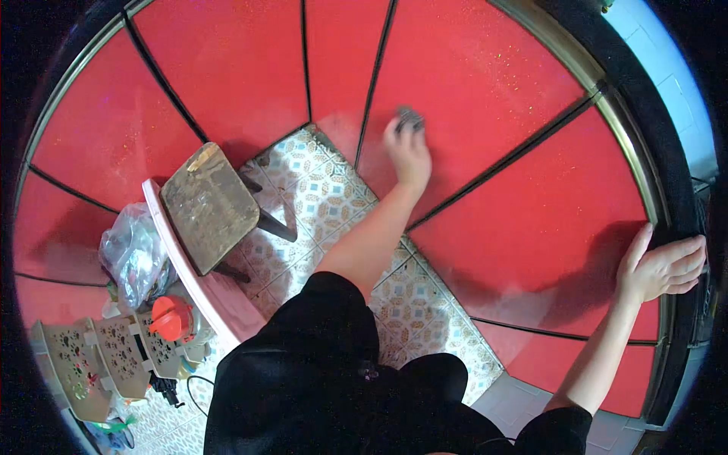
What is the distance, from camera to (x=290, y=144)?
884 millimetres

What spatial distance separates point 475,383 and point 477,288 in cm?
48.5

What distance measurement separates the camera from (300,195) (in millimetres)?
856

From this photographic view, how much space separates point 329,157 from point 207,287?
673 millimetres

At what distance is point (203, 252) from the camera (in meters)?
0.425

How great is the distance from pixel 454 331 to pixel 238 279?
34.33 inches

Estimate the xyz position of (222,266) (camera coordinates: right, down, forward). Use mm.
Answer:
(-557, 133, 757)

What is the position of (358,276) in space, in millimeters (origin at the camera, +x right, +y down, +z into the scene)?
(-13, 64, 325)

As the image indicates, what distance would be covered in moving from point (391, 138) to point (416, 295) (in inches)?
24.90

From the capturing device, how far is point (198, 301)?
36.5 centimetres

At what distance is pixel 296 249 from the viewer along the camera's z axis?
2.704 ft

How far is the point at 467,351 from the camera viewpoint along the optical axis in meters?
0.829

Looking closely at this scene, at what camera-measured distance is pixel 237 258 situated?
0.780m

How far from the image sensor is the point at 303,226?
33.13 inches

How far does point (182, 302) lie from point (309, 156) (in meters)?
0.707

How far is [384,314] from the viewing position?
827 mm

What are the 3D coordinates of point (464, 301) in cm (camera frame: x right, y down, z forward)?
(37.1, 26.9, 81.3)
